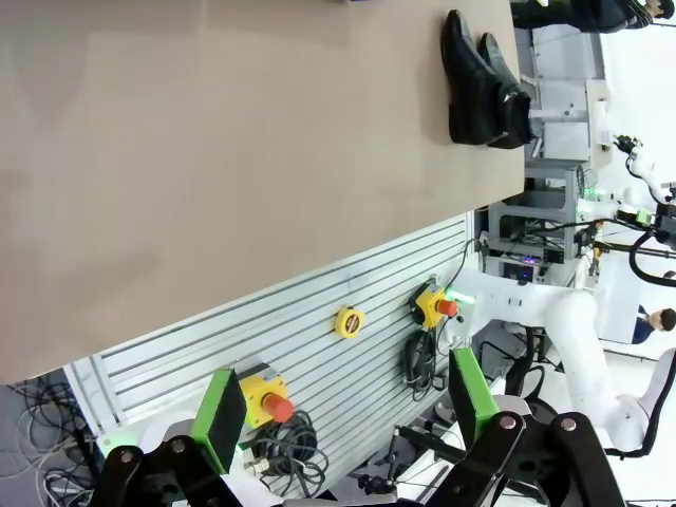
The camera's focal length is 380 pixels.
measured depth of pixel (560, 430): 3.6in
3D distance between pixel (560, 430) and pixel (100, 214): 14.5in
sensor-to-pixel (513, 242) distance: 104.8in
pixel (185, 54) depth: 13.0in
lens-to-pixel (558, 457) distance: 3.5in
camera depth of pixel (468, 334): 40.2in
